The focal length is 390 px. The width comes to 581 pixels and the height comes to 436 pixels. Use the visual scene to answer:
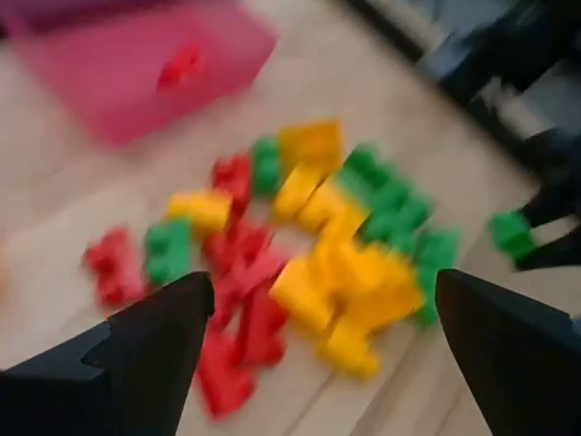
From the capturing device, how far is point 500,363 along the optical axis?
8.1cm

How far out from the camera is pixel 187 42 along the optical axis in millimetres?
514

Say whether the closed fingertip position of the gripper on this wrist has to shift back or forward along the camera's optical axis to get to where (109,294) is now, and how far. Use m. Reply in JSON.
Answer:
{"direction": "forward", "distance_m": 0.201}

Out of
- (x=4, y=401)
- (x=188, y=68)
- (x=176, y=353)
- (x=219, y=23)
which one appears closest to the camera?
(x=4, y=401)

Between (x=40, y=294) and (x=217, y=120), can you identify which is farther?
(x=217, y=120)

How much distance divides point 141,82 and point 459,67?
59.0 cm

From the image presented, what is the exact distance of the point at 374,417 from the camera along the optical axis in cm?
37.3

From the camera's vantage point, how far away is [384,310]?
37.1 cm

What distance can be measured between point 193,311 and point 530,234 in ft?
1.217

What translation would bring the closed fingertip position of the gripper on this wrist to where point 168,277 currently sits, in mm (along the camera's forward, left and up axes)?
(221, 111, -31)

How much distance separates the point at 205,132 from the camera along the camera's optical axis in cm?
45.7

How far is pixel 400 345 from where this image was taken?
422 mm

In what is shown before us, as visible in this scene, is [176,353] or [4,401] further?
[176,353]

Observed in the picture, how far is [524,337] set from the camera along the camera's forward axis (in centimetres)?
7.4

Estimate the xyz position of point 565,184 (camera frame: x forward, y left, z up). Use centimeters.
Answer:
(36.9, -25.7, 3.1)

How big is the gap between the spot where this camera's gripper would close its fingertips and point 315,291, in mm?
273

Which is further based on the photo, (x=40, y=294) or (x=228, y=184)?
(x=228, y=184)

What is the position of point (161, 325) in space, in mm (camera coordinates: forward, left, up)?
(80, 27, -22)

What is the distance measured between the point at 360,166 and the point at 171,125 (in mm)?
237

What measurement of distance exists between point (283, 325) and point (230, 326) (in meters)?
0.051

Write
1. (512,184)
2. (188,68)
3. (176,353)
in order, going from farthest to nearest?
(512,184) > (188,68) > (176,353)

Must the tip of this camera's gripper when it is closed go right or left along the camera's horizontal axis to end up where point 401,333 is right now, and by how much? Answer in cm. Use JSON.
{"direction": "right", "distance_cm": 11.3}

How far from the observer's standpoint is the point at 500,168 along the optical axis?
663 mm

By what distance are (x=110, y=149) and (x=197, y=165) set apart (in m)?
0.090

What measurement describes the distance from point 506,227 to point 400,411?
208mm

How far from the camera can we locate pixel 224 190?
397mm

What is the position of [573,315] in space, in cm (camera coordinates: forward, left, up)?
(56.4, -40.4, -14.0)
